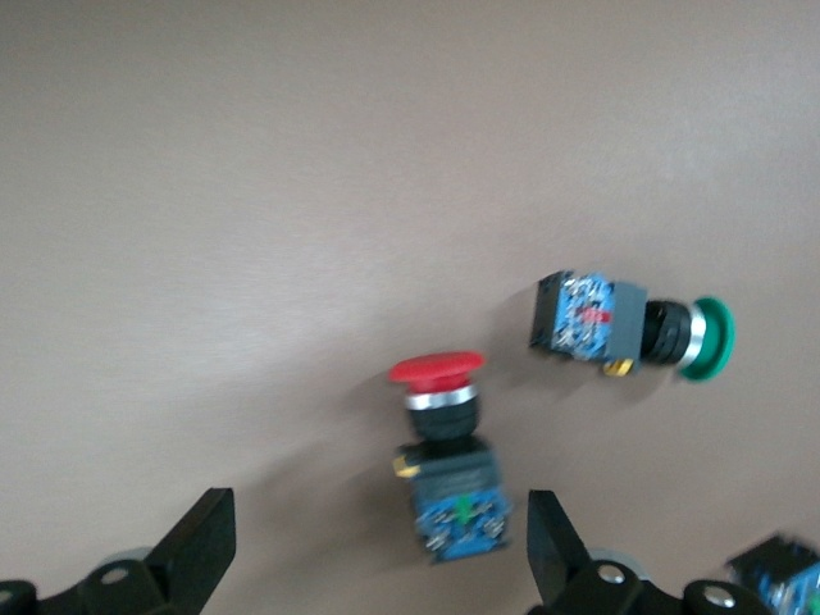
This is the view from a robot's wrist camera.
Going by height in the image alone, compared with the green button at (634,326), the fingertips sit lower.
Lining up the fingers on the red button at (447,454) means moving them 2.4 cm to the right and 0.1 cm up.
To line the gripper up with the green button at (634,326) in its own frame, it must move 5.2 cm up.
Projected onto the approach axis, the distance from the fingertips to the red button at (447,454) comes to 3.9 cm.
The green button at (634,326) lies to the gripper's right.
